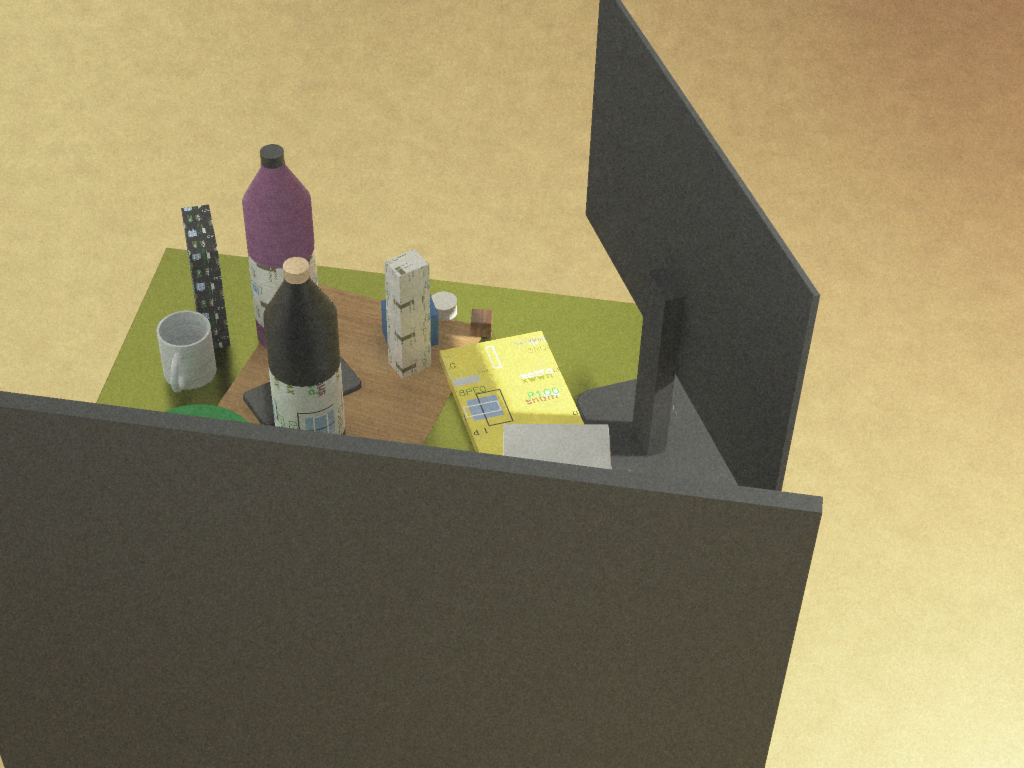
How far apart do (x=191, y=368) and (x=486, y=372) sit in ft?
1.27

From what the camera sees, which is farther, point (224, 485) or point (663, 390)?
point (663, 390)

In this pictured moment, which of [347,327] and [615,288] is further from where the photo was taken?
[615,288]

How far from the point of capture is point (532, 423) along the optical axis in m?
2.25

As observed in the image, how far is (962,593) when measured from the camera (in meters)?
3.07

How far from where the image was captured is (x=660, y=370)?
211.6 cm

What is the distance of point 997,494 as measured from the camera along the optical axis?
3235mm

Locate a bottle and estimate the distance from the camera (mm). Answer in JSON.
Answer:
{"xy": [275, 228], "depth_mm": 2197}

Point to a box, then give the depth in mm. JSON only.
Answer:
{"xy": [408, 313], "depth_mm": 2250}

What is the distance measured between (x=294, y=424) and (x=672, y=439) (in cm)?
48.8

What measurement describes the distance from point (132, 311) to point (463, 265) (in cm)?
69.0

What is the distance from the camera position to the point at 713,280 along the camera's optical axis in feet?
6.38

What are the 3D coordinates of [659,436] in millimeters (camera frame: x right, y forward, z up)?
(187, 2204, -67)

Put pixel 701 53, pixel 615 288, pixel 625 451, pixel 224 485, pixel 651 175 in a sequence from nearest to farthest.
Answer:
pixel 224 485
pixel 651 175
pixel 625 451
pixel 615 288
pixel 701 53

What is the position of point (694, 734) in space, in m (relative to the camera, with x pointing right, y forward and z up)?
(0.197, 1.869, -0.377)

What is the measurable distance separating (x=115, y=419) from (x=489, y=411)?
70.0 cm

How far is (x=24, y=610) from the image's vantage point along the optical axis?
1900 mm

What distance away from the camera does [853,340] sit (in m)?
3.52

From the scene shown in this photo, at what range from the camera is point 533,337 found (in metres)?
2.36
